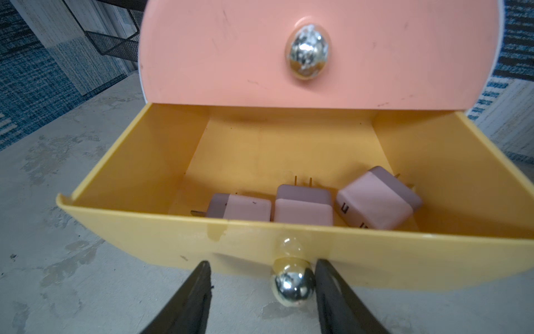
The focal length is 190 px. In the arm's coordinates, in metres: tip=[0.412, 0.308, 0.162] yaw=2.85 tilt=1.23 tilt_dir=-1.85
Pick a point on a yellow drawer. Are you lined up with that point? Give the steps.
Yellow drawer: at (188, 152)
Spot straight below the gripper: (267, 317)
Error right in the image ≈ -0.077 m
Error up in the image ≈ 0.107 m
Image right, in the arm's axes = (cos(yaw), sin(yaw)) = (cos(2.85), sin(2.85)) = (-0.958, 0.287)
Image up, in the arm's axes = (-sin(yaw), cos(yaw)) = (-0.287, -0.958)
Move = error right × image right + error up × image up = -0.077 × (-0.958, 0.287) + 0.107 × (-0.287, -0.958) = (0.043, -0.125) m
New position = tip + move = (0.412, 0.308) + (0.043, -0.125) = (0.455, 0.183) m
Length of the move = √(0.043² + (-0.125)²) = 0.132 m
Lined up (within 0.02 m)? 0.132 ≥ 0.02, so no
